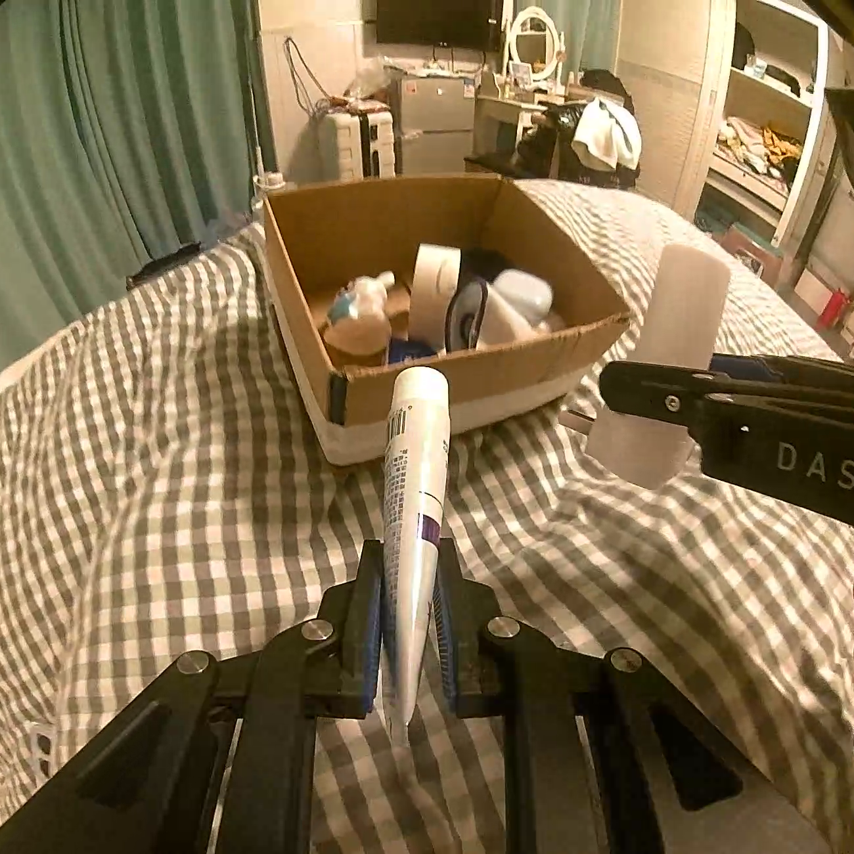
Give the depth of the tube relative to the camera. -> 10.6 cm
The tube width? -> 1.4 cm
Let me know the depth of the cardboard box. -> 28.9 cm
